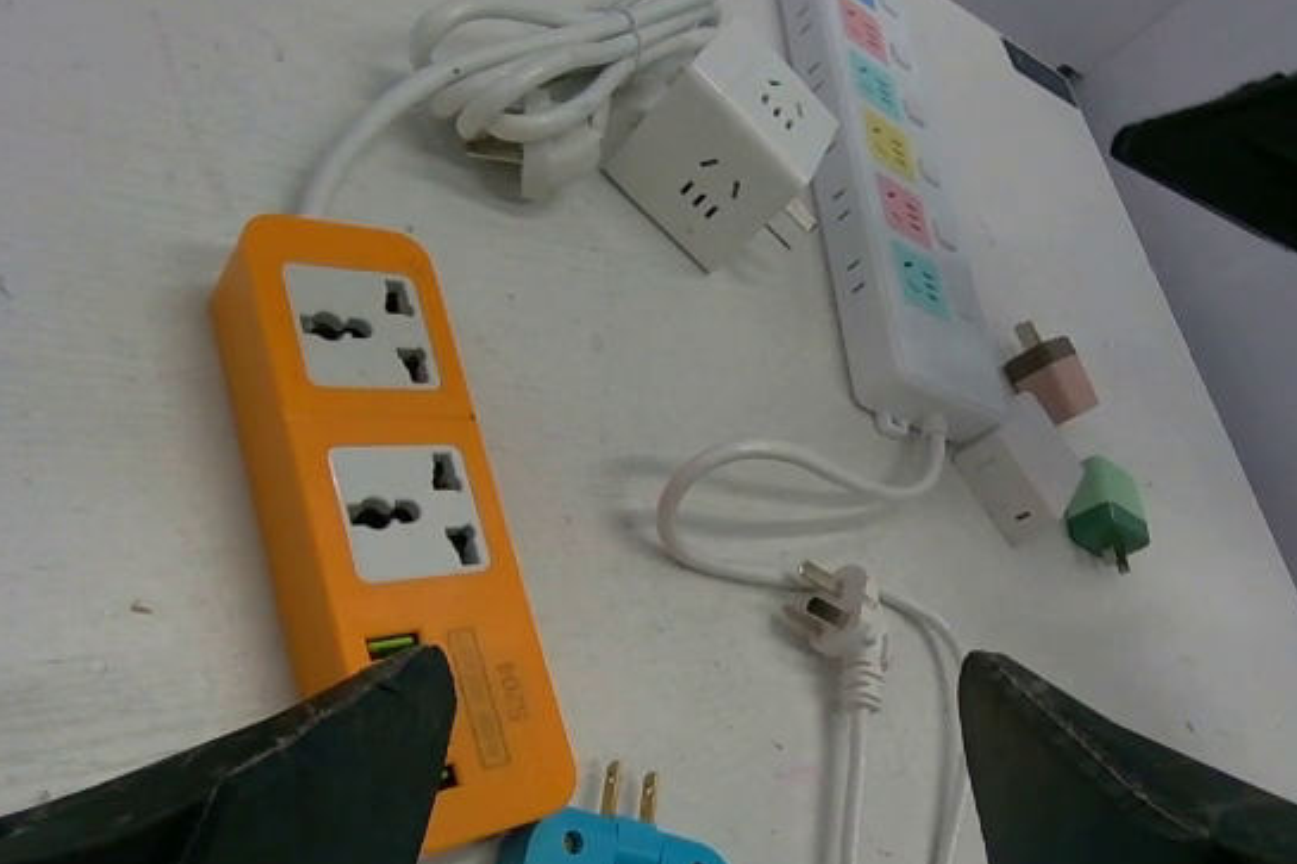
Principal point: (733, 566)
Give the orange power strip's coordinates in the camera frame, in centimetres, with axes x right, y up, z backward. -8.0, 0.3, -21.5
